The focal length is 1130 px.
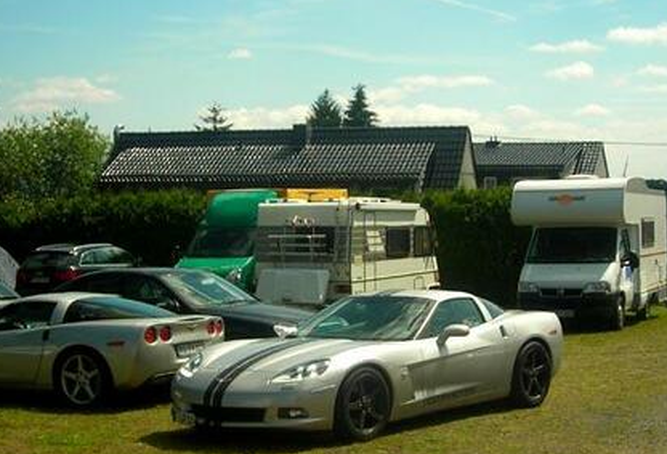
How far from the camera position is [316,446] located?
33.0ft

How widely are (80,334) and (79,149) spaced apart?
1872 inches

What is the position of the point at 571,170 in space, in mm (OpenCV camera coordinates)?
(13182, -3107, 62207)

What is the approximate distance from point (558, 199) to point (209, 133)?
31.5 metres

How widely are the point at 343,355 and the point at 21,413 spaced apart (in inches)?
168

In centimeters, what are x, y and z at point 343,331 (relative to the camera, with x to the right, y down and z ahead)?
(11, 105, 1142)

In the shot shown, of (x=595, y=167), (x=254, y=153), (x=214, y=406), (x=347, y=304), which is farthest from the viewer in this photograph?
(x=595, y=167)

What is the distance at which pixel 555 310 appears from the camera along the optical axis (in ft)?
73.8

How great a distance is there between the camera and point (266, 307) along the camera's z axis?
15273 mm

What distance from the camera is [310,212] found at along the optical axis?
21.2 m

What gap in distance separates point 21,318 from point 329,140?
123ft

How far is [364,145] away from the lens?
49296 millimetres

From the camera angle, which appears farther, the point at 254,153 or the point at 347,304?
the point at 254,153

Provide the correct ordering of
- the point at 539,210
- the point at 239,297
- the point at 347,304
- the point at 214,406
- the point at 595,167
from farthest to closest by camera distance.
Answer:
the point at 595,167
the point at 539,210
the point at 239,297
the point at 347,304
the point at 214,406

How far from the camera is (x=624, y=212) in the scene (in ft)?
74.7

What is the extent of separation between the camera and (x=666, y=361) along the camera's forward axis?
16.6 metres

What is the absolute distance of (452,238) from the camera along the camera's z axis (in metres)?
29.5

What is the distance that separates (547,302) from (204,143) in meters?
31.7

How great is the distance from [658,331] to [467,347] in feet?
37.7

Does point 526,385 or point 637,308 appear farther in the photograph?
point 637,308

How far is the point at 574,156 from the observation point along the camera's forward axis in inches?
2501

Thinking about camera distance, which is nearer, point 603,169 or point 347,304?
point 347,304

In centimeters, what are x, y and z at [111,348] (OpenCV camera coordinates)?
(-247, 135, 1260)
